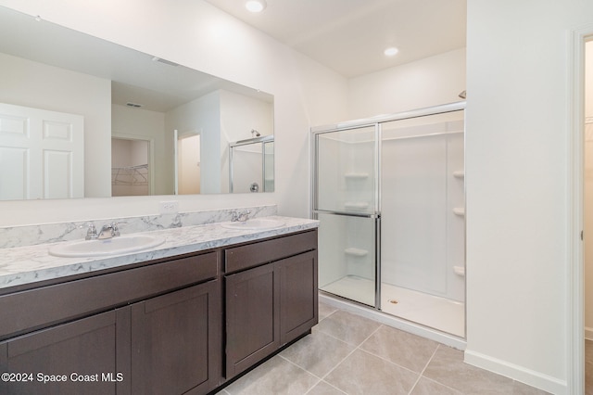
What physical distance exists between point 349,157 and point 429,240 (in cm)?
124

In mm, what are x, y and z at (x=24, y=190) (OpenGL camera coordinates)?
(-1355, 35, -1387)

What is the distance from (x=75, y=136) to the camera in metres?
1.55

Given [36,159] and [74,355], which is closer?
[74,355]

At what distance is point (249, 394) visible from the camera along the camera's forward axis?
158 cm

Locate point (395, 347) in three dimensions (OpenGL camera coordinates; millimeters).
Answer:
(733, -1112, -2068)

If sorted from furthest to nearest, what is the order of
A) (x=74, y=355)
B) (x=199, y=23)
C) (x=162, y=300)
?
(x=199, y=23) > (x=162, y=300) > (x=74, y=355)

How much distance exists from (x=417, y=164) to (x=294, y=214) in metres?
1.45

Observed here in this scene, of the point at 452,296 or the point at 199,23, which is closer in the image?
the point at 199,23

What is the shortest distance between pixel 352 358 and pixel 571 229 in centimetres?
152

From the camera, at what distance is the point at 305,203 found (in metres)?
2.99

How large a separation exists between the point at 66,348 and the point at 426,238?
300 cm

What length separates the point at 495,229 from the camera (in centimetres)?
179

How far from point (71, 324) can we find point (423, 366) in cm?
196

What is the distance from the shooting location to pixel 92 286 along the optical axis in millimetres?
1098

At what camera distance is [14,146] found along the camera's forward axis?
135 cm

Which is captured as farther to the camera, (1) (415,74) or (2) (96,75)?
(1) (415,74)

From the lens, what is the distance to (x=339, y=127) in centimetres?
281

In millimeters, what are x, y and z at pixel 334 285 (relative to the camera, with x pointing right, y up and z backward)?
(416, -972, -3088)

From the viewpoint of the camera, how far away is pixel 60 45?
1.49 metres

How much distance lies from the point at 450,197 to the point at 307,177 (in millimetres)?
1480

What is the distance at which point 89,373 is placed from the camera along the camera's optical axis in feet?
3.61

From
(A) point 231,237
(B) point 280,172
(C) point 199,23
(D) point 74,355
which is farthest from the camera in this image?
(B) point 280,172
